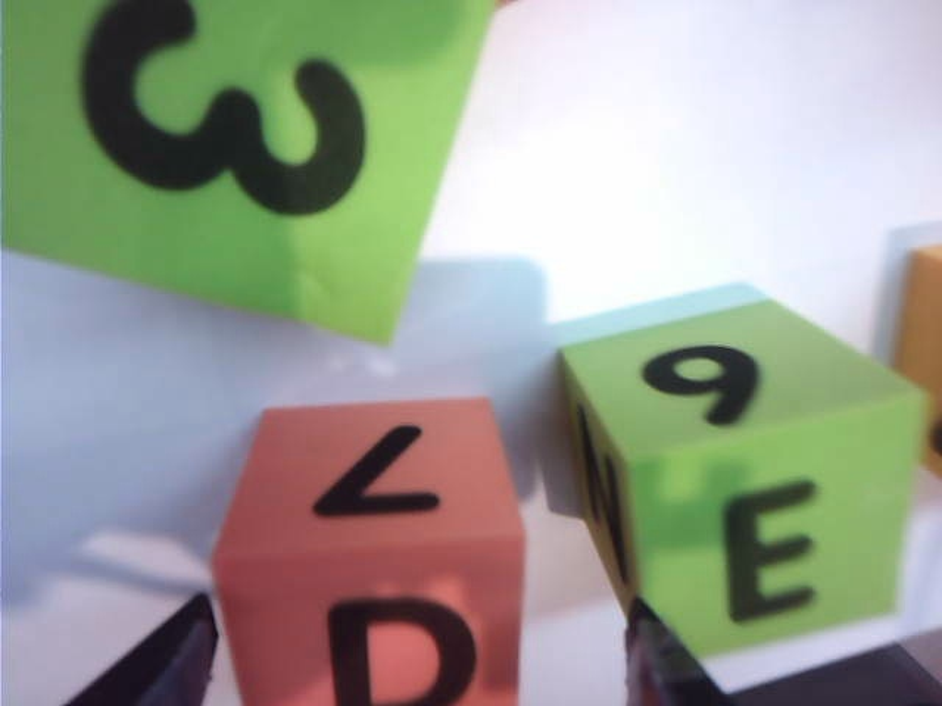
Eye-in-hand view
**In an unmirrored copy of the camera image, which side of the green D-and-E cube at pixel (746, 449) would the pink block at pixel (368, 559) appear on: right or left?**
Left.

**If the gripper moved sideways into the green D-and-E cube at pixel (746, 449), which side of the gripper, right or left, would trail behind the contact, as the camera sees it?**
Left.

